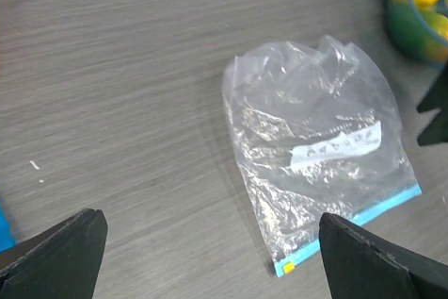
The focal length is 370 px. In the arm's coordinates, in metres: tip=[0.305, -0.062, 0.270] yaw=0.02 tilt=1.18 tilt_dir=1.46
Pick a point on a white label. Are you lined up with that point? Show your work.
White label: pixel (363, 141)
Going straight down, the gripper lands at: (137, 258)
Gap right in the image ≈ 0.257 m
Gap up in the image ≈ 0.139 m
Image right, in the arm's axes = (cos(yaw), sin(yaw)) = (cos(0.02), sin(0.02)) = (1.000, 0.020)
Image up, in the arm's axes = (-sin(yaw), cos(yaw)) = (-0.020, 1.000)
Move = gap right * image right + gap up * image up = 0.257 * (1.000, 0.020) + 0.139 * (-0.020, 1.000) = (0.254, 0.144) m
Goal = tip + move = (0.305, -0.062) + (0.254, 0.144) = (0.559, 0.082) m
Distance to move = sqrt(0.254^2 + 0.144^2) = 0.292 m
Lined up (within 0.02 m)? 0.292 >= 0.02, so no
